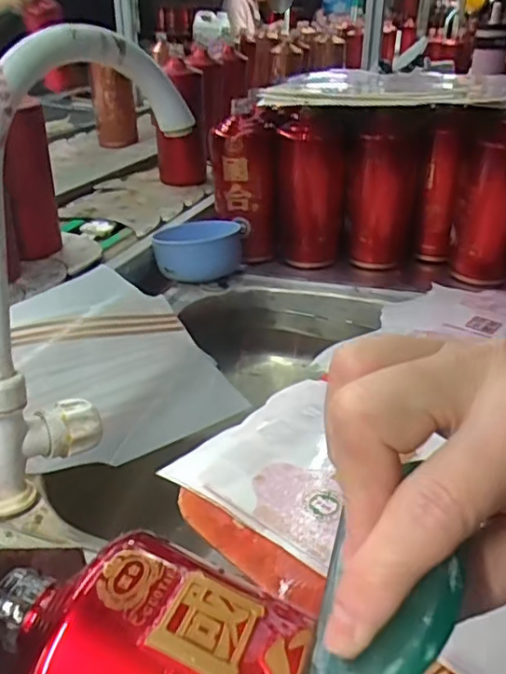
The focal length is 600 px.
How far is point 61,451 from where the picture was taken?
1.324 feet

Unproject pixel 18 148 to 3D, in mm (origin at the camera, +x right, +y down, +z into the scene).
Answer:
(-242, -194, 626)

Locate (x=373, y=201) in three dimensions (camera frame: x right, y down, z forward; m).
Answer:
(0.152, -0.170, 0.762)

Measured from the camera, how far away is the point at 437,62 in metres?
1.757

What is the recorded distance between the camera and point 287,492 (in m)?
0.396

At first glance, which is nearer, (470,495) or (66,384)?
(470,495)

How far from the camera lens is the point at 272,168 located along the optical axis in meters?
0.717

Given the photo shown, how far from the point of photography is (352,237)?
77.7cm

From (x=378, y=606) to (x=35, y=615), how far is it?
0.413 feet

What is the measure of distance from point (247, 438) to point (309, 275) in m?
0.351

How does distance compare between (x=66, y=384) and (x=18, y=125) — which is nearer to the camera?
(x=66, y=384)

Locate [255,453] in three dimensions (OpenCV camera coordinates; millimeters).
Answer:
(2, 87, 440)

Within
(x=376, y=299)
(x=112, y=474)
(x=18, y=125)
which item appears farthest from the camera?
(x=376, y=299)

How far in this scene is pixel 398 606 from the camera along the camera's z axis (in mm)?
146

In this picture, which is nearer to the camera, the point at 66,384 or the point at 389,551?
the point at 389,551

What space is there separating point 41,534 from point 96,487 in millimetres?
86

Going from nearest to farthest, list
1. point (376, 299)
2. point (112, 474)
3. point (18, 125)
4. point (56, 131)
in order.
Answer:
point (112, 474) → point (18, 125) → point (376, 299) → point (56, 131)

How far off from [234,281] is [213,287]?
28 millimetres

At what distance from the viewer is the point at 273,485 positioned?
404 millimetres

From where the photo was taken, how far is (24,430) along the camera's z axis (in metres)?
0.392

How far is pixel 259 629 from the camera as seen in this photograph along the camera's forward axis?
0.182 m

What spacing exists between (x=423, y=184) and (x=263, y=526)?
525mm

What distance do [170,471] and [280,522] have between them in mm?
95
